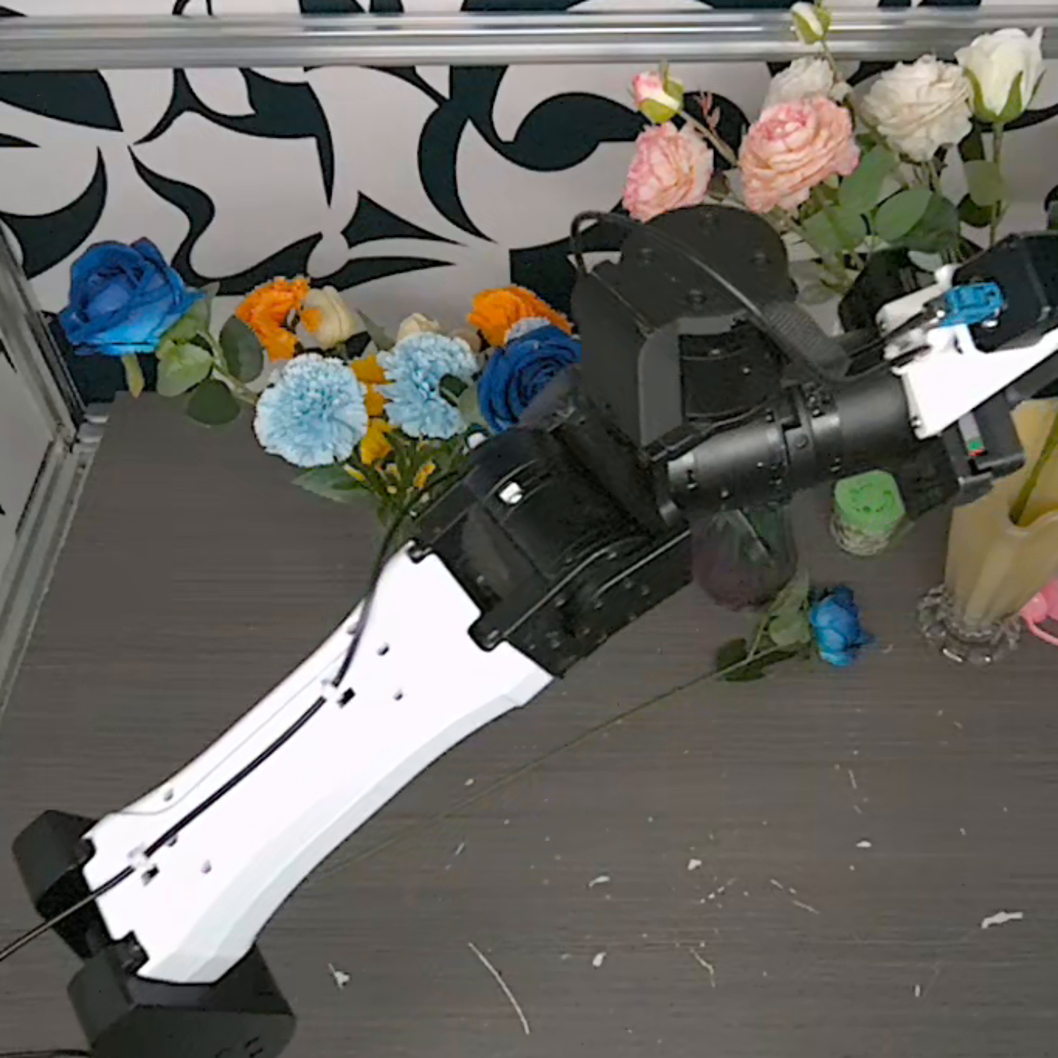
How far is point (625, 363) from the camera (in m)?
0.382
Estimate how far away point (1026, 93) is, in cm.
81.4
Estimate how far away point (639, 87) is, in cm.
70.0
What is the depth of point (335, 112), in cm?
101.5
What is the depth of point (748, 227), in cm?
40.1
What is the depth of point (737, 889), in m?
0.909
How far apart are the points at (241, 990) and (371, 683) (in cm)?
15.3
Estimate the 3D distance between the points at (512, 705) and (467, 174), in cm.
75.0
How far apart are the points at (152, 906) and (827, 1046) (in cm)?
57.4
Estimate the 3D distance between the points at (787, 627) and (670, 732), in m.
0.138
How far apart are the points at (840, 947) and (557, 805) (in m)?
0.241
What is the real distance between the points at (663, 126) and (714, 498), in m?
0.377
